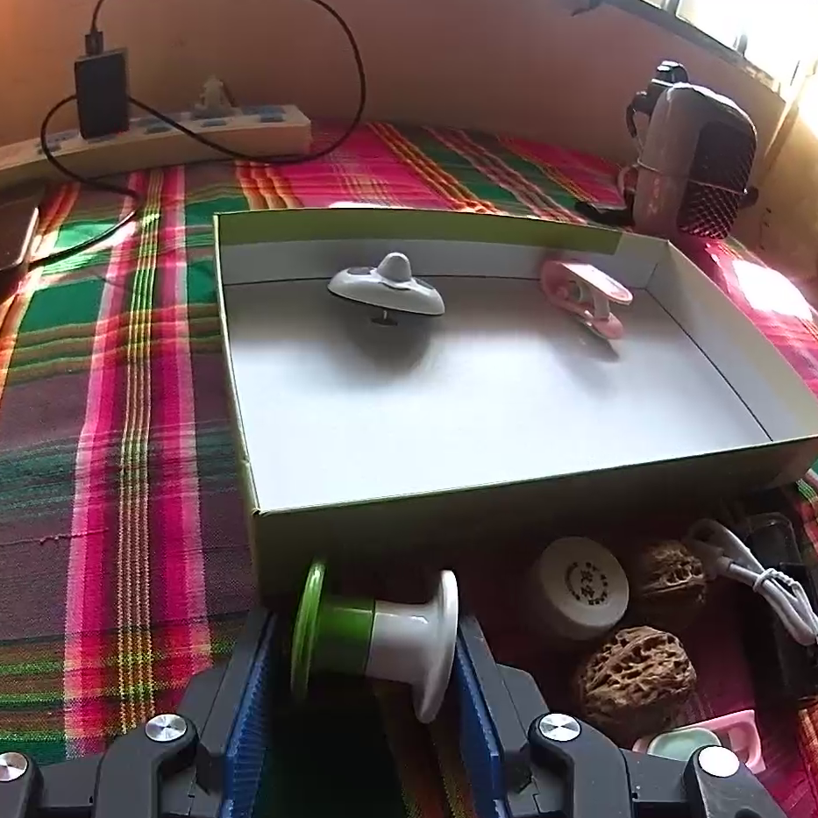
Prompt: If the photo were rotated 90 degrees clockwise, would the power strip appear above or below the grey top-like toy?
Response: above

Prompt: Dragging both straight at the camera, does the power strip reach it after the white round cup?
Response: yes

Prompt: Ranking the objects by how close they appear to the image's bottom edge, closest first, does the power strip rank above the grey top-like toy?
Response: no

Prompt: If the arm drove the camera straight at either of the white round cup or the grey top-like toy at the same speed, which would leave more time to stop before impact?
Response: the grey top-like toy

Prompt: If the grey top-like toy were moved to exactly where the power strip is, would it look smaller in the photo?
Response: yes

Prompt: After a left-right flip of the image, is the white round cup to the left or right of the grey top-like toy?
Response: left

